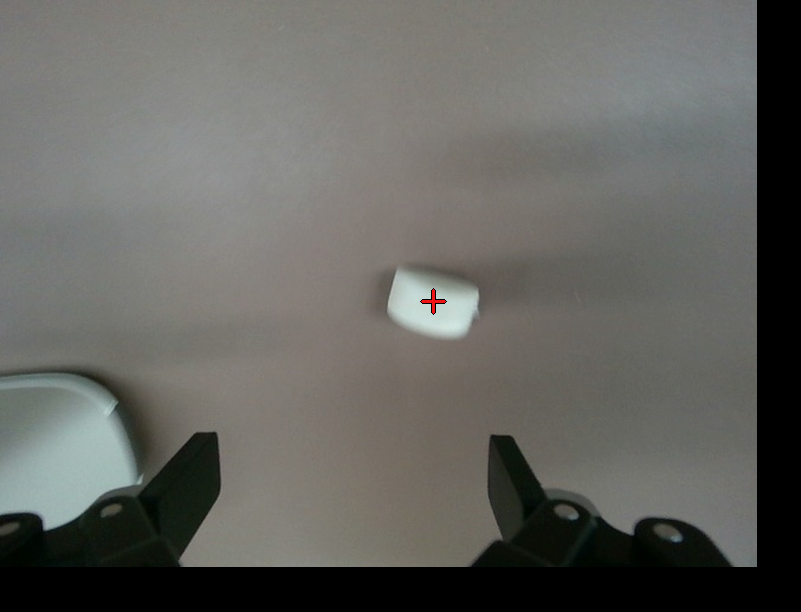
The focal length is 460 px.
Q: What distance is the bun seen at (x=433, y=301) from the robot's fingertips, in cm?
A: 16.8 cm
